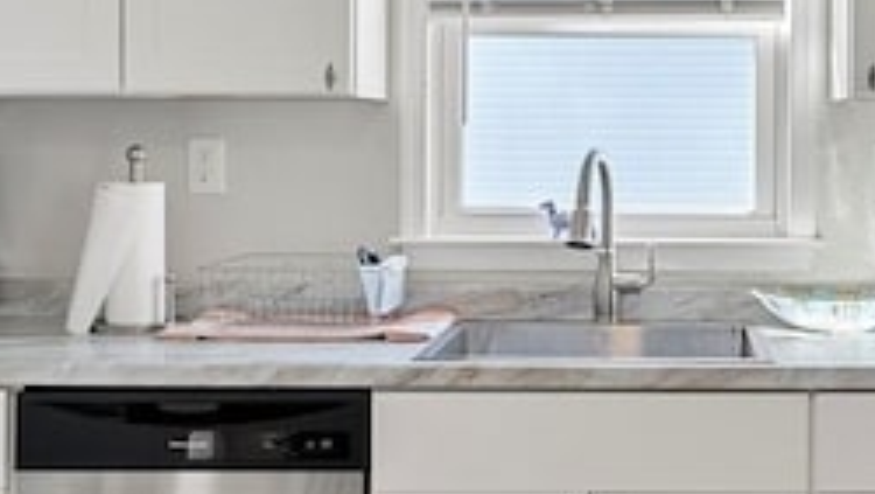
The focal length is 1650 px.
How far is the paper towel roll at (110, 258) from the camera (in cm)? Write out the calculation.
Edges: (117, 181), (117, 327)
Physical span ≈ 27.7 cm
Span in pixels = 327 - 181 = 146 px
Distance = focal length · physical span / span in pixels = 1650 · 27.7 / 146 = 313.0 cm
